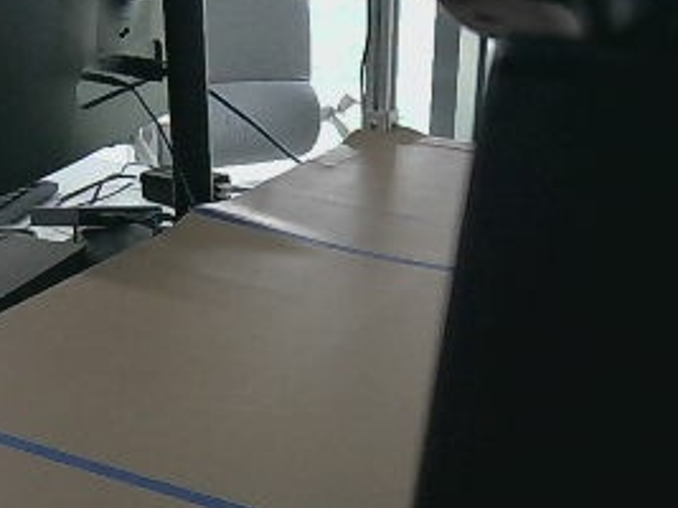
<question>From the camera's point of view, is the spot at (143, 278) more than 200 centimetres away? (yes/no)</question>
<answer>No.</answer>
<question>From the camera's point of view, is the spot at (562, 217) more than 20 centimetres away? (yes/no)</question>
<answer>No.</answer>
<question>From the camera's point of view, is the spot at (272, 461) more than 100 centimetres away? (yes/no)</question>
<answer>No.</answer>
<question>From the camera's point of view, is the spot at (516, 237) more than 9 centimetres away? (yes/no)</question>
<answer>Yes.</answer>
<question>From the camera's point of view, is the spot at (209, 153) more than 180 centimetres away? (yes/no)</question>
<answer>No.</answer>
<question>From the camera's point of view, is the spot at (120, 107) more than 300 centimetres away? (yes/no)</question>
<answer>No.</answer>
